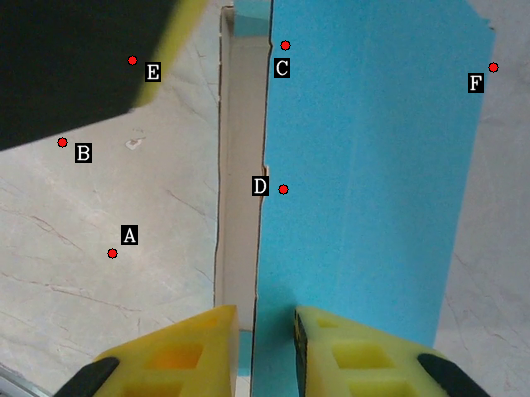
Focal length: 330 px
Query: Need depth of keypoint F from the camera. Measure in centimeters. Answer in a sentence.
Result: Its depth is about 19.7 cm.
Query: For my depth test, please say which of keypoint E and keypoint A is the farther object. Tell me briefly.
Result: Probably keypoint A.
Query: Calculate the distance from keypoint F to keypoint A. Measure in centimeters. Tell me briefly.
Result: About 25.8 cm apart.
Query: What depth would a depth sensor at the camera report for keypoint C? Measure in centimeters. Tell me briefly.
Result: Roughly 6.9 cm.
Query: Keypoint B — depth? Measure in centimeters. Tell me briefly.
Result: Somewhere near 17.7 cm.
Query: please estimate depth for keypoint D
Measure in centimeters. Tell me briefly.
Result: About 7.6 cm from the camera.
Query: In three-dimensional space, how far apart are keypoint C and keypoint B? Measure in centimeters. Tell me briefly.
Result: Approximately 15.8 cm.
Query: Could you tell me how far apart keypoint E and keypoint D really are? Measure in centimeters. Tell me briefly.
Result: About 4.1 cm apart.
